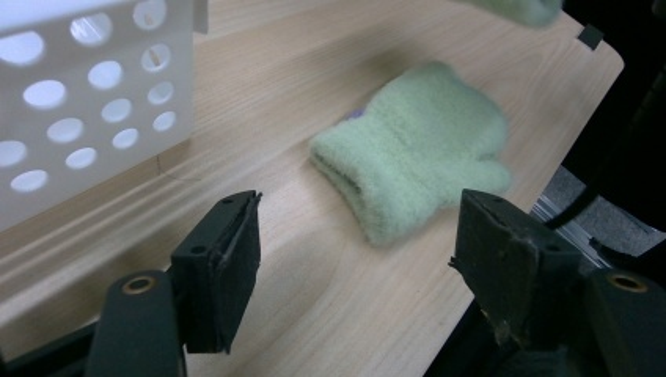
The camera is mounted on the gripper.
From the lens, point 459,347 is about 6 in away.
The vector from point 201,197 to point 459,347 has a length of 5 in.
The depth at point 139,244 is 5 in.
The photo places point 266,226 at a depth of 6 in.
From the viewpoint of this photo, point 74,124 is 4 in away.
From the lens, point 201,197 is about 6 in away.
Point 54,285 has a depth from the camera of 4 in.
